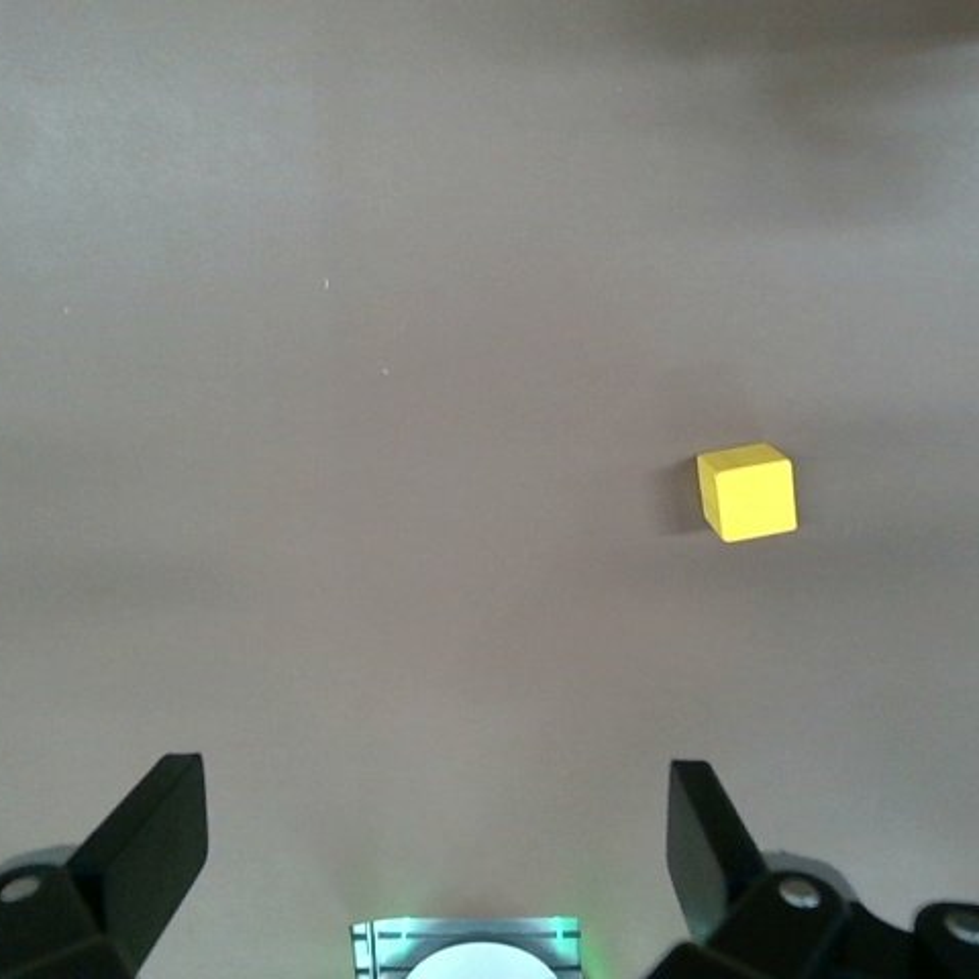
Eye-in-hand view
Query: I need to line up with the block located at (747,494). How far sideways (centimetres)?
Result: That's 17.5 centimetres to the right.
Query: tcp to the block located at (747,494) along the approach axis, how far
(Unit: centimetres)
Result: Roughly 34.6 centimetres ahead of the tips.
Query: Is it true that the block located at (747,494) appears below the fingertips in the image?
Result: No.
